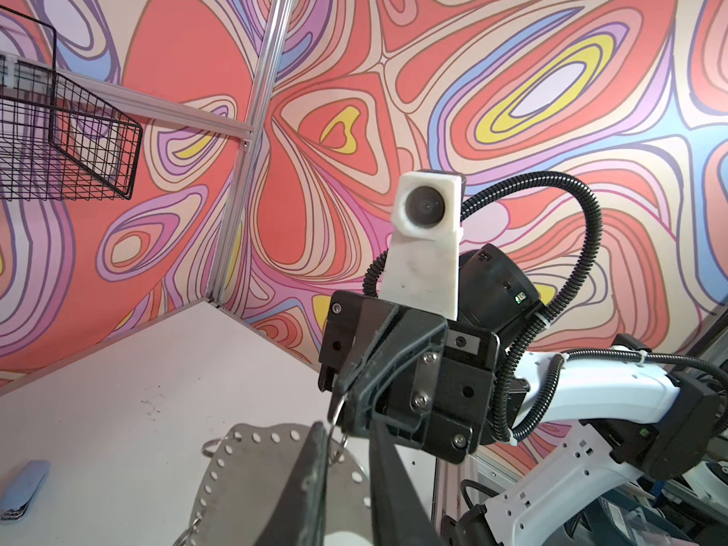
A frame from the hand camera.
**Question:** Tell me how far into the scene the surface at x=654, y=80 sits, measured from the camera. (Unit: m) Just the number.
**Answer:** 0.521

**Question:** The surface at x=516, y=489 is how far from the camera? (Unit: m) Just the number.
**Answer:** 0.447

**Question:** Given the surface at x=653, y=439 and the surface at x=688, y=187, return the one farther from the camera.
**Answer:** surface at x=688, y=187

**Question:** What depth does the camera see the surface at x=150, y=486 at? (Unit: m) Just the number.
**Answer:** 0.438

**Question:** What's the depth of the surface at x=38, y=457 in this frame? (Unit: m) Just the number.
**Answer:** 0.410

**Question:** Between the surface at x=150, y=486 and the surface at x=653, y=439, how far is it? (Unit: m) Just the number.
**Answer:** 0.650

